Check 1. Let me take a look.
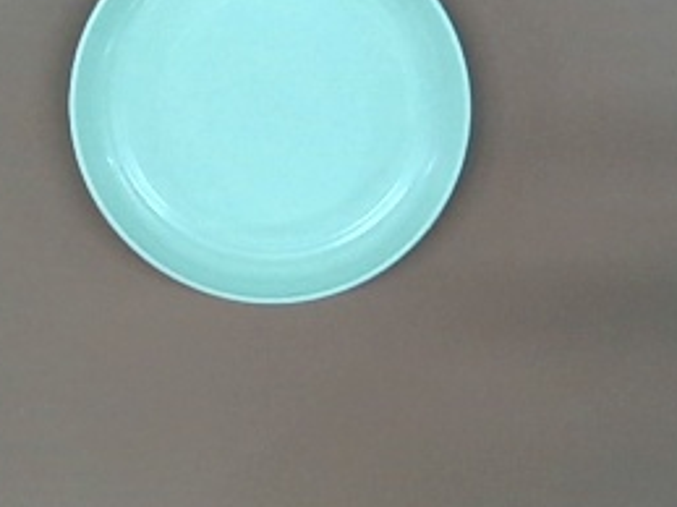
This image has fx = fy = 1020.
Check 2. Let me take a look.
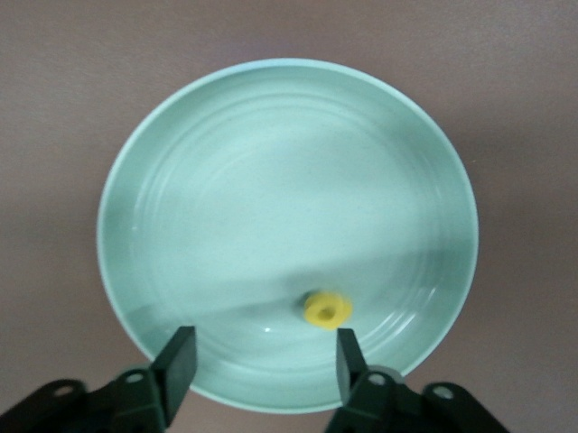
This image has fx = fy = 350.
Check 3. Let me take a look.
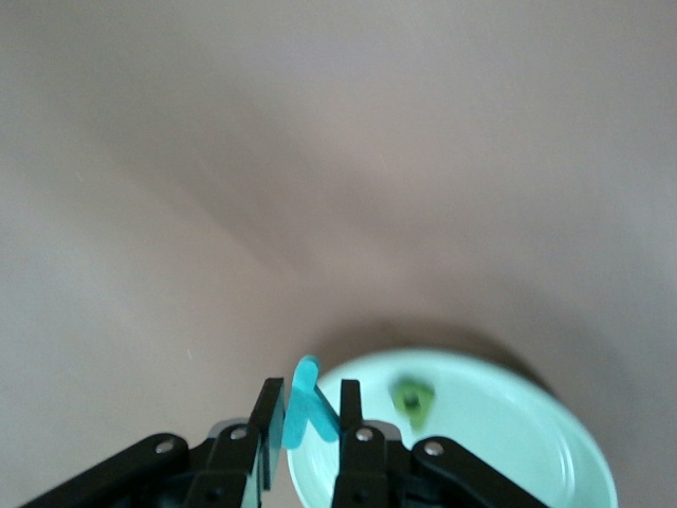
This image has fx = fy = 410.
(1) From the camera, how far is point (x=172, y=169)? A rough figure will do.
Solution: I'd say 10 inches.
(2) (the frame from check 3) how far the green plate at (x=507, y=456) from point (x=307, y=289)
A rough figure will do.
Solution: Around 6 inches.
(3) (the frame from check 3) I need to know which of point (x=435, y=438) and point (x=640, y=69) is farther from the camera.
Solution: That's point (x=640, y=69).
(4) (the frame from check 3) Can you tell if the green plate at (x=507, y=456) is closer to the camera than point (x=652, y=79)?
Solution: no
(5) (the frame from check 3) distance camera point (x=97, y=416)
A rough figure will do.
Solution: I'd say 14 inches.
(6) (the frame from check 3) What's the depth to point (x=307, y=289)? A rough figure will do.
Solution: The depth is 10 inches.
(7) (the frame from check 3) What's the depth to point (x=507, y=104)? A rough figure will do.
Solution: Somewhere near 8 inches.
